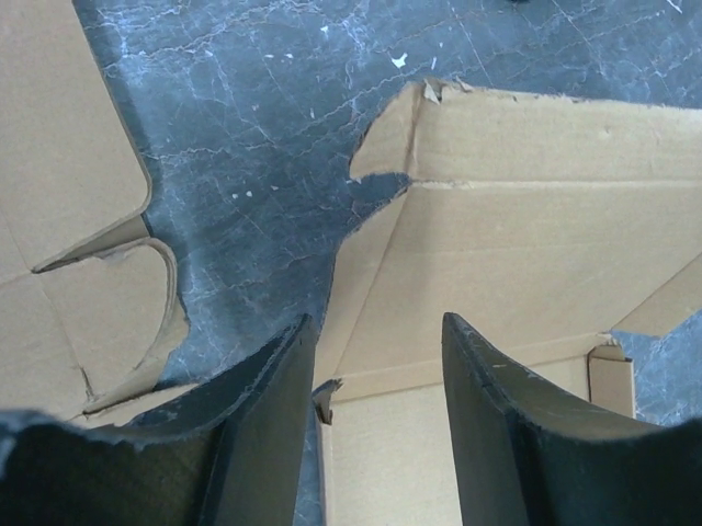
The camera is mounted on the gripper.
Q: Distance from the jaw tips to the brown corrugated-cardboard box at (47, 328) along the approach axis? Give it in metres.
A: Around 0.024 m to go.
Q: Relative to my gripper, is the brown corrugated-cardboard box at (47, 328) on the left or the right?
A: Left for the brown corrugated-cardboard box at (47, 328).
